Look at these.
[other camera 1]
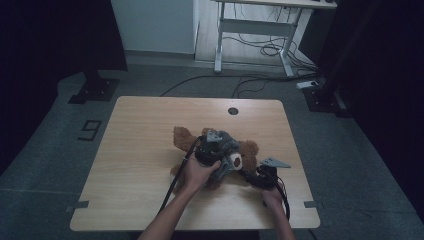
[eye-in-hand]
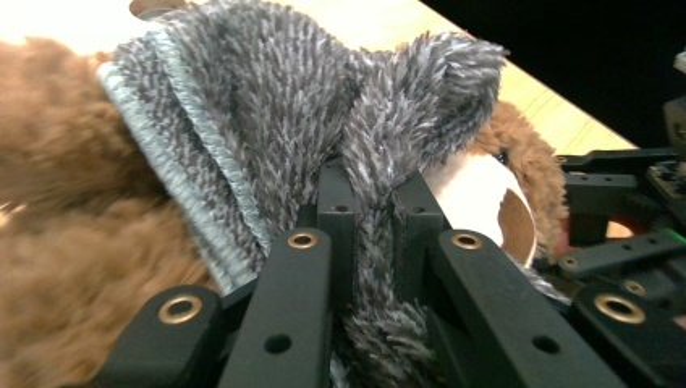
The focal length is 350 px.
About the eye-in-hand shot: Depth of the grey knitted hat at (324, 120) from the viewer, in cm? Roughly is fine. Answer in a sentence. That's 10 centimetres.
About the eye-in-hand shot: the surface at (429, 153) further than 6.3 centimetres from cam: yes
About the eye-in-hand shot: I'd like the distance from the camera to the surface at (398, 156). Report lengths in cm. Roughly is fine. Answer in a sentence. I'd say 10 centimetres.
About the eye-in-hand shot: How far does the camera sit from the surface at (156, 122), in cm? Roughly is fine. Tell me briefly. Around 9 centimetres.
